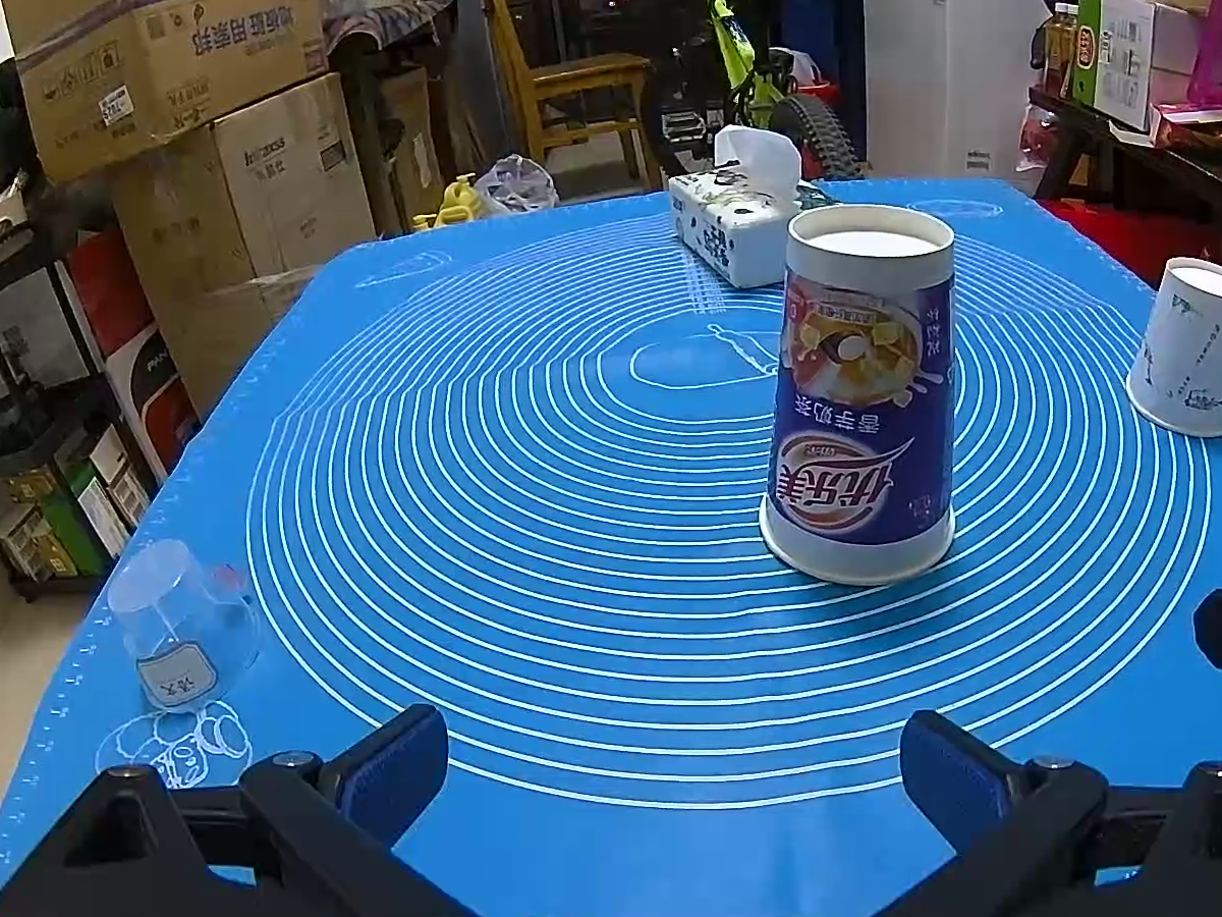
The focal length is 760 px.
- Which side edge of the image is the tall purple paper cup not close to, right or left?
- left
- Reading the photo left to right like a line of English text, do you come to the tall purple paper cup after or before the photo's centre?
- after
